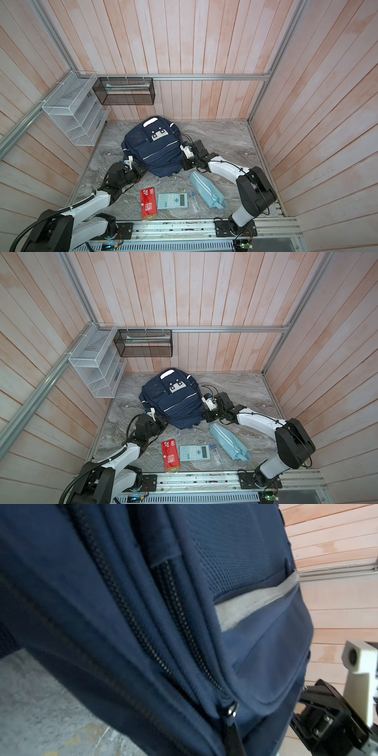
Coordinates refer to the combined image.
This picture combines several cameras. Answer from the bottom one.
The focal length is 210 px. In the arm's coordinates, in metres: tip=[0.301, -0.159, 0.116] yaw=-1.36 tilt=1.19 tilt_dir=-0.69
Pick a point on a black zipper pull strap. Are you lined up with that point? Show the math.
Black zipper pull strap: at (233, 745)
Spot straight below the gripper: (80, 707)
Offset right in the image: about -0.014 m (measured parallel to the ground, though from here the point appears right of the landing spot)
Offset up in the image: about 0.003 m
Image right, in the arm's axes = (cos(yaw), sin(yaw)) = (cos(-1.36), sin(-1.36)) = (0.209, -0.978)
Image up, in the arm's axes = (-sin(yaw), cos(yaw)) = (0.978, 0.209)
Move = offset right * image right + offset up * image up = -0.014 * (0.209, -0.978) + 0.003 * (0.978, 0.209) = (0.000, 0.014) m
New position = tip + move = (0.301, -0.159) + (0.000, 0.014) = (0.301, -0.145) m
Length of the move = sqrt(0.000^2 + 0.014^2) = 0.014 m
Lined up (within 0.02 m)? 0.014 < 0.02, so yes
